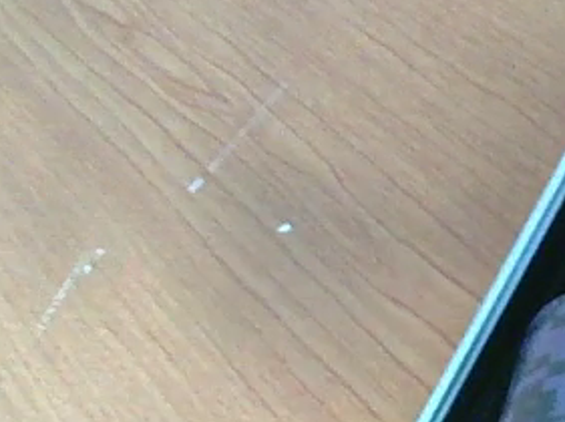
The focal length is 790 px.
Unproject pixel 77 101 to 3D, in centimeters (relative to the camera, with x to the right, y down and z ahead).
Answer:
(-7.5, -4.0, 31.4)

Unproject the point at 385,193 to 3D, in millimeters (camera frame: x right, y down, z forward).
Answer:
(30, -5, 226)

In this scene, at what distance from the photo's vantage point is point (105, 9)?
328 mm

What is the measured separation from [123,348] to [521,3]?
16.0 centimetres

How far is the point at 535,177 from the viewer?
203mm

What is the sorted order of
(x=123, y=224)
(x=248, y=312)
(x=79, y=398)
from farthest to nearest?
(x=123, y=224), (x=79, y=398), (x=248, y=312)

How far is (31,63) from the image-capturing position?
339 mm

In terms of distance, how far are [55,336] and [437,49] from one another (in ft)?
0.507

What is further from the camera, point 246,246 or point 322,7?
point 322,7

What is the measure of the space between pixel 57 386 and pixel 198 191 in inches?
3.03

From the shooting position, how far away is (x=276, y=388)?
0.716ft

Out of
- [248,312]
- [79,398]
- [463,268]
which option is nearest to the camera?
[463,268]

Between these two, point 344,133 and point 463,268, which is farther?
point 344,133

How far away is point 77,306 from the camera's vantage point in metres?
0.271

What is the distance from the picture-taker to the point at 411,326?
0.205 metres

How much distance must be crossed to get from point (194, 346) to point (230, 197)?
4.8cm

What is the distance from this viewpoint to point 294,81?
26.1 centimetres

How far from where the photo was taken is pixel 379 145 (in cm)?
23.4

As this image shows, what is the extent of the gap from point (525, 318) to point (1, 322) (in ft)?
0.640

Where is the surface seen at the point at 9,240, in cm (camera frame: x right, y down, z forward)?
(-9.8, 1.1, 30.2)

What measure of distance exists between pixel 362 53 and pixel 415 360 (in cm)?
10.2

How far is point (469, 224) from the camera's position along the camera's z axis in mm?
208

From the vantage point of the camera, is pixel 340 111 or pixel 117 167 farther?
pixel 117 167
